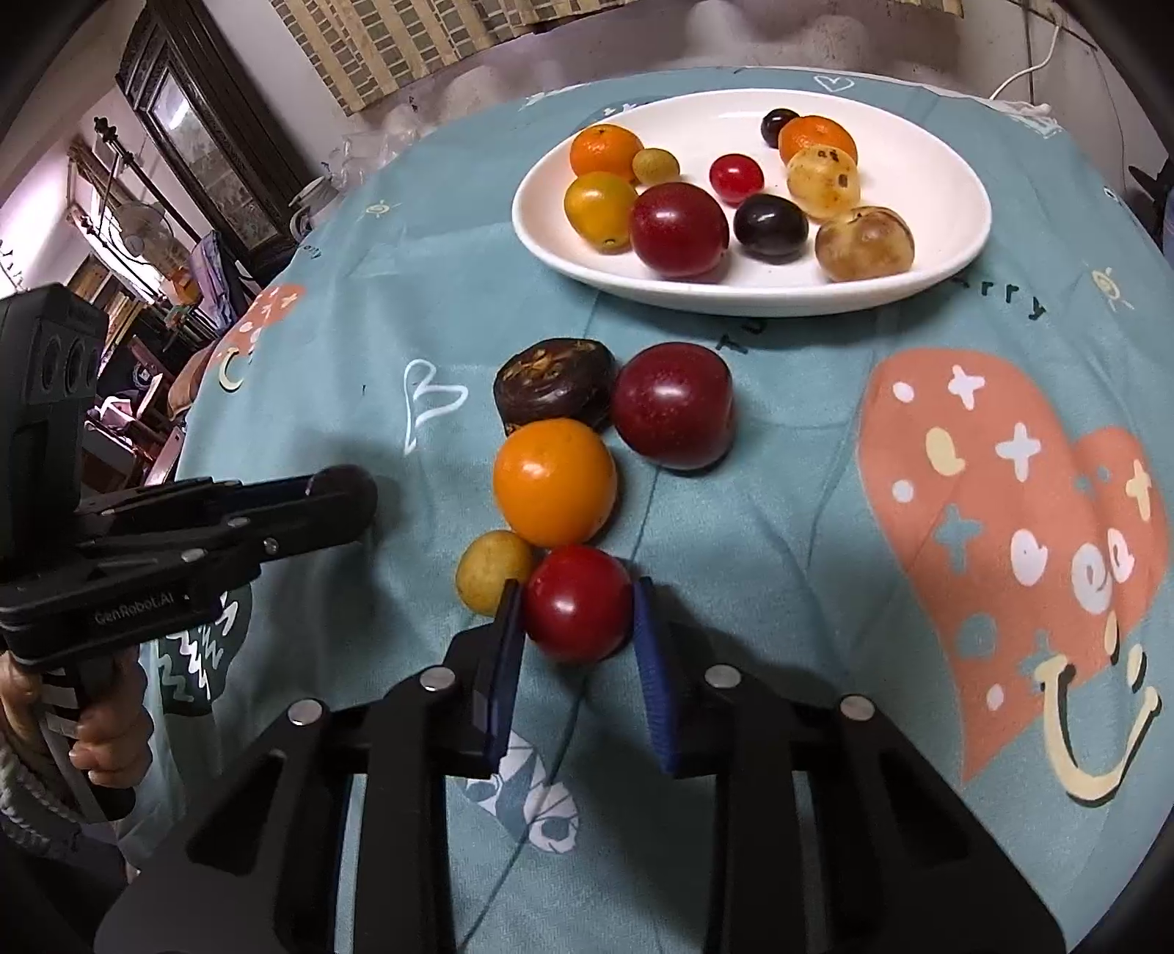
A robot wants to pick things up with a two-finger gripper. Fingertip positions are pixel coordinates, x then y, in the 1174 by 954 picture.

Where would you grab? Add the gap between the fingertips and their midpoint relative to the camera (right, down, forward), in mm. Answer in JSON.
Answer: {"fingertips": [[588, 448], [765, 398]], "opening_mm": 60, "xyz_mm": [30, -18, 140]}

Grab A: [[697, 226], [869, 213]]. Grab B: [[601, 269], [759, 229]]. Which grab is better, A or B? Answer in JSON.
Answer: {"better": "B", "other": "finger_hits_object"}

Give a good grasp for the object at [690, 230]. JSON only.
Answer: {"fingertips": [[623, 263], [751, 251]]}

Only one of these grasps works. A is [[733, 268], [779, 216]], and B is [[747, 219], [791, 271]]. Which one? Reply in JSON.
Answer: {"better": "B", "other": "blocked"}

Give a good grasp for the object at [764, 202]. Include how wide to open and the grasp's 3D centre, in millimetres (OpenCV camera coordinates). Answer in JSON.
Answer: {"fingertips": [[711, 216], [854, 265]], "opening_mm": 74, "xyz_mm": [87, -107, 164]}

